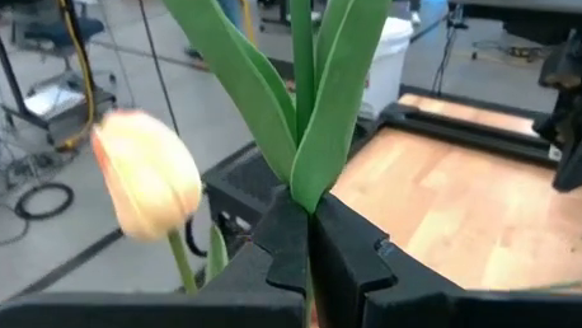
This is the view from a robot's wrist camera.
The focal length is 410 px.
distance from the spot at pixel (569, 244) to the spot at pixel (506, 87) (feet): 10.3
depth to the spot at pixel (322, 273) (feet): 0.3
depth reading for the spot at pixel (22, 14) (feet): 9.5
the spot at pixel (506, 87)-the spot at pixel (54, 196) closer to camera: spot at pixel (54, 196)
